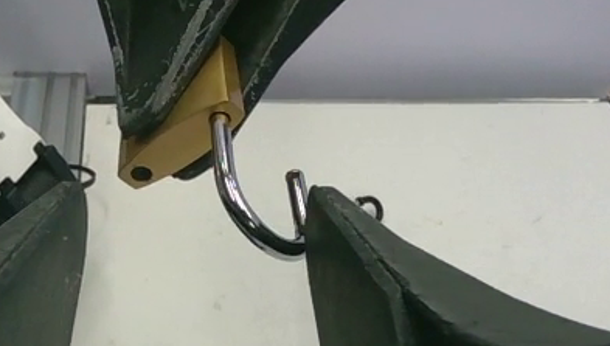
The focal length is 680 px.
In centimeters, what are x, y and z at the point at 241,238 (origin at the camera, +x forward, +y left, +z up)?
(71.4, 6.9, -6.8)

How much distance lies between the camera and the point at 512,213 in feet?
2.641

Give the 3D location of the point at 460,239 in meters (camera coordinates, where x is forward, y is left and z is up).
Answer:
(0.765, -0.164, -0.070)

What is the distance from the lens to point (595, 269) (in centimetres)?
77.0

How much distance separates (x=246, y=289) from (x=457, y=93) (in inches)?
18.04

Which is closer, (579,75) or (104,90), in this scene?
(104,90)

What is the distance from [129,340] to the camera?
61.4 cm

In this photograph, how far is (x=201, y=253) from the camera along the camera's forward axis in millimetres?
691

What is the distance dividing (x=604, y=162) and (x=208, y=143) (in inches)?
32.39

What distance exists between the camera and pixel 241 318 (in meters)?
0.651

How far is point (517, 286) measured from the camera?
2.415ft

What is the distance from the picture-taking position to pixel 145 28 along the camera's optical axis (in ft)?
0.600

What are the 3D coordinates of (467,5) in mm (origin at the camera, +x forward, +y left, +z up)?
(857, -199, 209)

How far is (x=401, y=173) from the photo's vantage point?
0.818 meters

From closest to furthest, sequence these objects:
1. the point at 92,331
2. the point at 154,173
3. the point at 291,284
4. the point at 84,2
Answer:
the point at 154,173
the point at 92,331
the point at 291,284
the point at 84,2

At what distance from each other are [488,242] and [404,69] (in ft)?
0.881

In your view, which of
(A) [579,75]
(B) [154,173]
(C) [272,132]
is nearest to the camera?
(B) [154,173]

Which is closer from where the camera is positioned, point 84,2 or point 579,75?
point 84,2

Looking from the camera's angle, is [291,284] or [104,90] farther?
[104,90]

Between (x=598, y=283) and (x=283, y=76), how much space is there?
429 millimetres

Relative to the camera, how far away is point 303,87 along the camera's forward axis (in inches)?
35.91

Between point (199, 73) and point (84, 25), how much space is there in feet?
2.195

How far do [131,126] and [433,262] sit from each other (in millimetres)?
93
